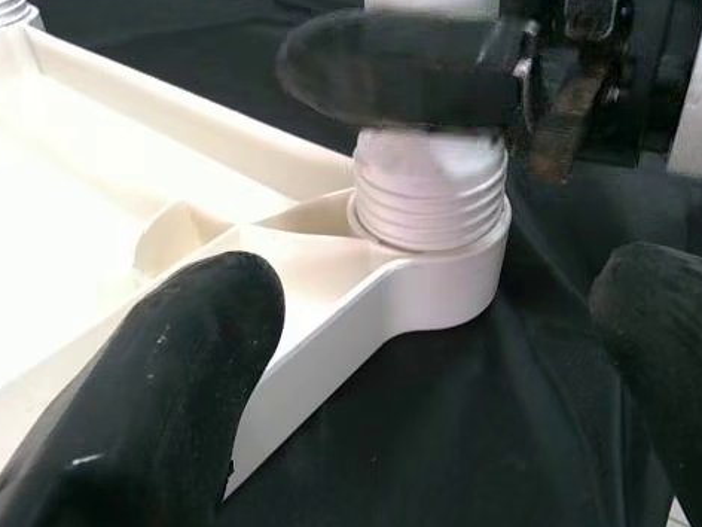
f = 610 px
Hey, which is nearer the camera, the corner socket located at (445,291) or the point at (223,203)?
From the camera's viewpoint, the closer of the corner socket located at (445,291) and the point at (223,203) is the corner socket located at (445,291).
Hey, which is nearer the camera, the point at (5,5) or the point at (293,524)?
From the camera's viewpoint, the closer of the point at (5,5) and the point at (293,524) is the point at (293,524).
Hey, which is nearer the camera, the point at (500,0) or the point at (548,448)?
From the camera's viewpoint, the closer of the point at (500,0) and the point at (548,448) is the point at (500,0).
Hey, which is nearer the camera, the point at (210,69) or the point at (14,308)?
From the camera's viewpoint, the closer of the point at (210,69) and the point at (14,308) is the point at (14,308).
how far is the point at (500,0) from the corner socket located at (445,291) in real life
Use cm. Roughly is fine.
The corner socket located at (445,291) and the point at (500,0) sit about 9cm from each other.
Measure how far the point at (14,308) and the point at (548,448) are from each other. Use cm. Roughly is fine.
A straight line from the point at (14,308) to the point at (548,448) would be 18cm long.
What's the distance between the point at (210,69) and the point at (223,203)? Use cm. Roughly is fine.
Measured point to point, the point at (210,69) and the point at (223,203) are 13cm apart.
